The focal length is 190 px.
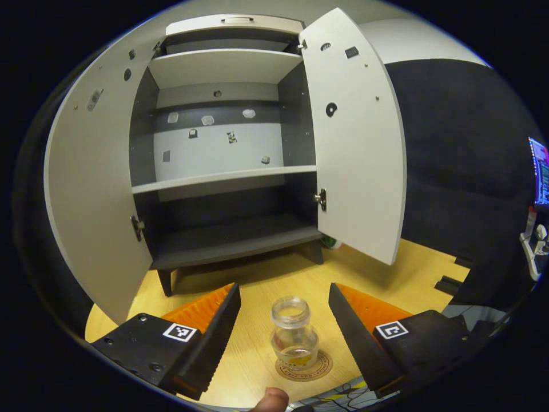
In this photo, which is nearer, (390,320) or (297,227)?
(390,320)

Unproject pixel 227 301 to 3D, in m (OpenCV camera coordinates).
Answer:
(-0.035, 0.079, 0.114)

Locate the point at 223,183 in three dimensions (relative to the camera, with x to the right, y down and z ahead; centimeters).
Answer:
(-17.7, -8.7, 61.8)

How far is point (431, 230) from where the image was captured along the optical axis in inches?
33.02

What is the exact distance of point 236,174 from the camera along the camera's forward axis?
1.235ft

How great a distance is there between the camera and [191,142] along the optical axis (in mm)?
571

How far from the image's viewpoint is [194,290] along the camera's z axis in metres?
0.420

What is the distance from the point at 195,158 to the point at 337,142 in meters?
0.478

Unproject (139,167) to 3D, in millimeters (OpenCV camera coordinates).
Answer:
(-367, -119, 386)

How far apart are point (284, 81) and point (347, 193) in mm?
558

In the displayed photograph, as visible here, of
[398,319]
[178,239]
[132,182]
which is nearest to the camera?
[398,319]

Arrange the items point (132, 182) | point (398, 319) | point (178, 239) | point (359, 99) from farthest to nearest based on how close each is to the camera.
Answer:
point (178, 239) → point (132, 182) → point (359, 99) → point (398, 319)

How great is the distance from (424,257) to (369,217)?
1.244 feet

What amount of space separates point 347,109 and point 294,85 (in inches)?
12.26

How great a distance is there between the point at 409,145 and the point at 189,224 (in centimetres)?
119.1

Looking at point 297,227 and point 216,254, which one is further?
point 297,227

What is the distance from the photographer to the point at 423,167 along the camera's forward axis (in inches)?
31.30

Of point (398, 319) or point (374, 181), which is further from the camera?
point (374, 181)

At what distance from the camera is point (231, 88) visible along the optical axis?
0.565 m

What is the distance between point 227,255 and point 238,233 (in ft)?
0.429

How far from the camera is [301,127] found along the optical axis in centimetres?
51.1

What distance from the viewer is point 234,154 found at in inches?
25.16

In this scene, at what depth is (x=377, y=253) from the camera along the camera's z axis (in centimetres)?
29.9
